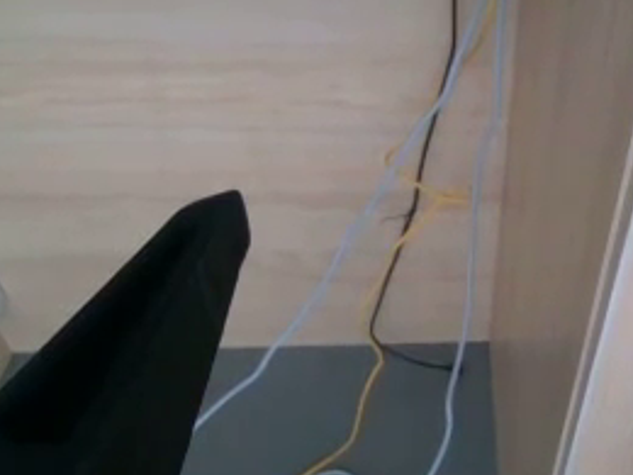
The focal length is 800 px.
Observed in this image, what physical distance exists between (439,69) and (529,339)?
0.345 metres

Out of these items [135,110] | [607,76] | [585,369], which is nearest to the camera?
[607,76]

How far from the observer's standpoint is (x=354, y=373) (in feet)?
4.174

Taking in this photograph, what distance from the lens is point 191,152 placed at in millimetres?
1077

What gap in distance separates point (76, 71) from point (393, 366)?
0.597 m

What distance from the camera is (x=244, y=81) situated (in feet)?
3.252

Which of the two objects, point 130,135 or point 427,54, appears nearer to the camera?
point 427,54

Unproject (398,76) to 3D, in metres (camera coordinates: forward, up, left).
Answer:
(0.949, 0.181, -0.097)

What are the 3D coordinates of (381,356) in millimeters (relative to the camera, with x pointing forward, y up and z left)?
(1279, -188, -105)

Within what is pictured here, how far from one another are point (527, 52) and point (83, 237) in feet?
2.257

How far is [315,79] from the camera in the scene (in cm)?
97.2

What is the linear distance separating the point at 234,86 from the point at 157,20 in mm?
107

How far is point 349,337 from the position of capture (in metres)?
1.298

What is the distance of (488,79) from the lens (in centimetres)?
92.8

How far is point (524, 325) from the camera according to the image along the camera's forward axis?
0.798m

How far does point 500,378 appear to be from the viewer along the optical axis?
1065mm

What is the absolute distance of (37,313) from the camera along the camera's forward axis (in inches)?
52.53

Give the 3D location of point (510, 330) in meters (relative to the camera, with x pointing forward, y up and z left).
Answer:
(0.942, -0.111, -0.228)

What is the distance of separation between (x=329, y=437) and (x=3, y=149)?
566mm

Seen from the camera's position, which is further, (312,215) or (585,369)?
(312,215)

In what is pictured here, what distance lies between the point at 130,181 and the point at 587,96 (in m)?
0.751

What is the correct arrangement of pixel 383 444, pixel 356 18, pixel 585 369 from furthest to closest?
pixel 383 444 → pixel 356 18 → pixel 585 369

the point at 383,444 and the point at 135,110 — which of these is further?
the point at 383,444
